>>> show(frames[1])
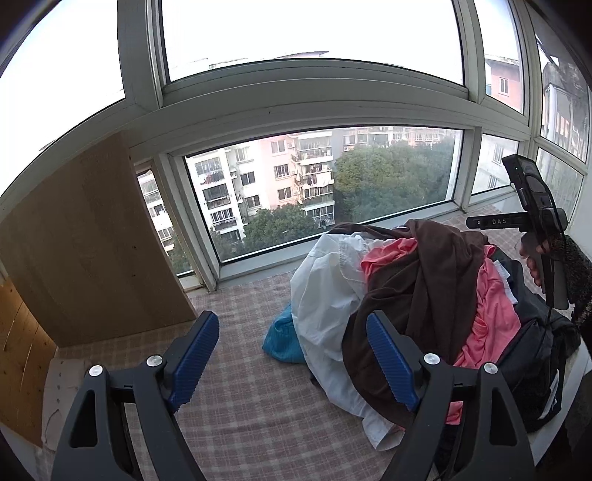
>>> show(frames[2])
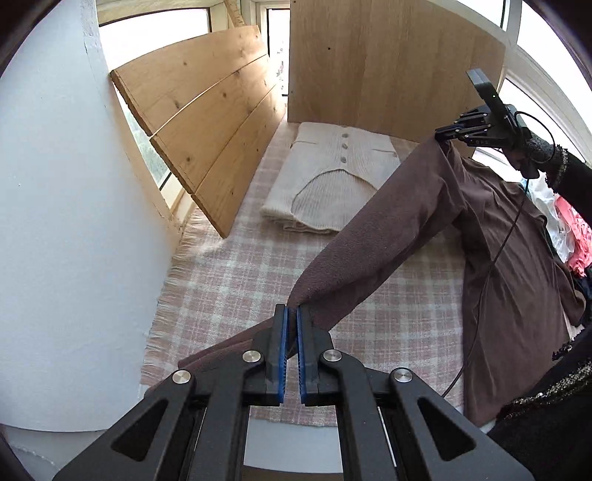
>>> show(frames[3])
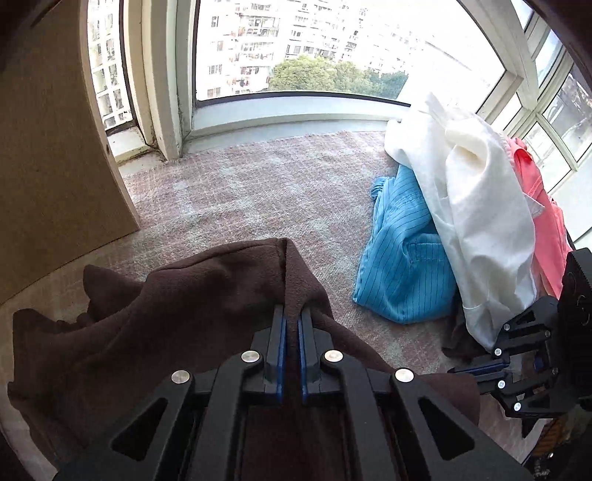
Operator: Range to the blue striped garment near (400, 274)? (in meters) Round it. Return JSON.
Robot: {"value_m": 0.13}
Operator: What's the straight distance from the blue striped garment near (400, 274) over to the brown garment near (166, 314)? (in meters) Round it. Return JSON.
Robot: {"value_m": 0.14}
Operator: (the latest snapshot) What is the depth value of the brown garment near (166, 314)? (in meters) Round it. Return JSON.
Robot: {"value_m": 0.09}
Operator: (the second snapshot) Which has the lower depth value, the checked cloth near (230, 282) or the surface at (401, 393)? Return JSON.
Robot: {"value": "surface at (401, 393)"}
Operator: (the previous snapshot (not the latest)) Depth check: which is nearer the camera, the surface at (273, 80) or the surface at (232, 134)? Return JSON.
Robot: {"value": "surface at (232, 134)"}
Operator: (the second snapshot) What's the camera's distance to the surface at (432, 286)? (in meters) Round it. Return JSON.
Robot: {"value_m": 0.28}
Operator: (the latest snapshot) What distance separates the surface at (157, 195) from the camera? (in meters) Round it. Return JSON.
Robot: {"value_m": 0.14}
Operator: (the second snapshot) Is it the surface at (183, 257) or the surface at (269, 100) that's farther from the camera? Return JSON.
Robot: {"value": "surface at (269, 100)"}
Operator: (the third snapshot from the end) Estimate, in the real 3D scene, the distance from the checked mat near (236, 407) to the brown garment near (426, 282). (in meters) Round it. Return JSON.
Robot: {"value_m": 0.37}
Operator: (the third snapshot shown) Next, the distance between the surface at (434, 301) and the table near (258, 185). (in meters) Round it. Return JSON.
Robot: {"value_m": 0.15}
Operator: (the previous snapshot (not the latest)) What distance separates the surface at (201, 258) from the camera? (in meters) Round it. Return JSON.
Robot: {"value_m": 0.30}
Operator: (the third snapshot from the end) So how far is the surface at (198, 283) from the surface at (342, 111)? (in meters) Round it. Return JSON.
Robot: {"value_m": 0.50}
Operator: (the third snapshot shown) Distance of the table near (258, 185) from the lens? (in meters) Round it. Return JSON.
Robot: {"value_m": 0.16}
